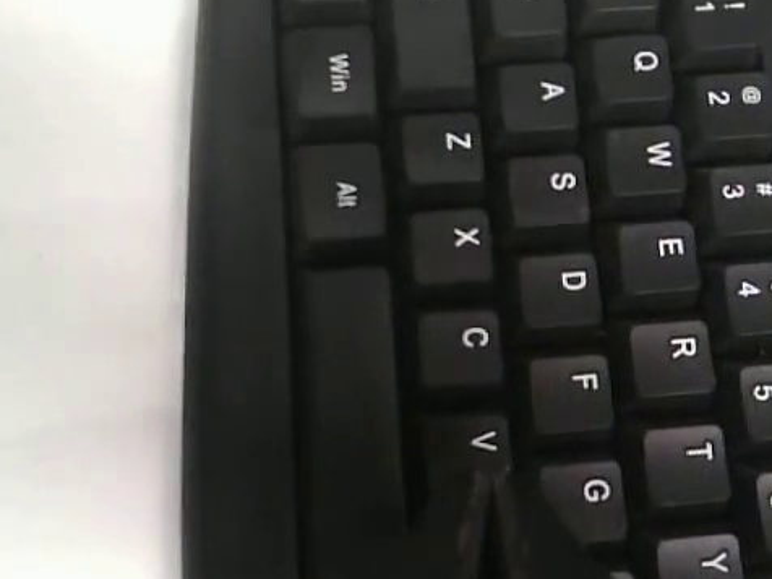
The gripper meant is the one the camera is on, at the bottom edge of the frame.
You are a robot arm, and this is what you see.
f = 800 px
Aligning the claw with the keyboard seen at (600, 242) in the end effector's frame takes 0.022 metres to the right and 0.040 metres up.
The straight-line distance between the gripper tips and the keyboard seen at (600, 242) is 0.065 metres.
